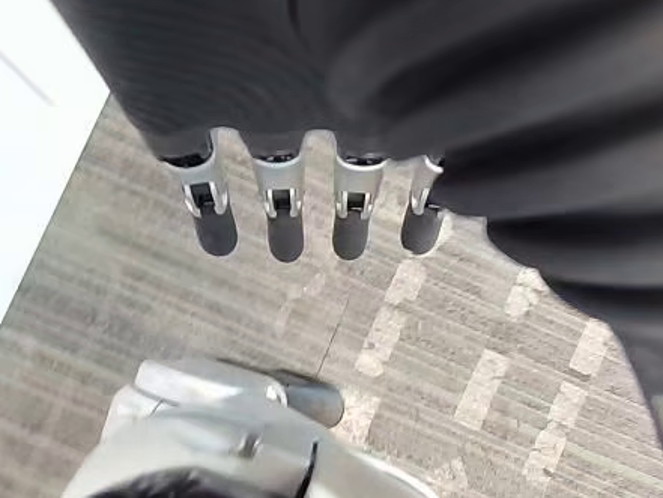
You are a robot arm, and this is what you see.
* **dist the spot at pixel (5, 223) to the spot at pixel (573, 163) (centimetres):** 60.1
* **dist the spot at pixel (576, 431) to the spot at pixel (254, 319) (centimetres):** 45.7
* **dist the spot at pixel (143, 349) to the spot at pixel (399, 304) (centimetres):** 33.4
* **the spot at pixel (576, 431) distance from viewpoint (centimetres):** 60.2
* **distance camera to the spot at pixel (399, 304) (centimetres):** 60.5
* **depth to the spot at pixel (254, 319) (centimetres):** 59.0
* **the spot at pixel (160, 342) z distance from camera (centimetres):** 57.8
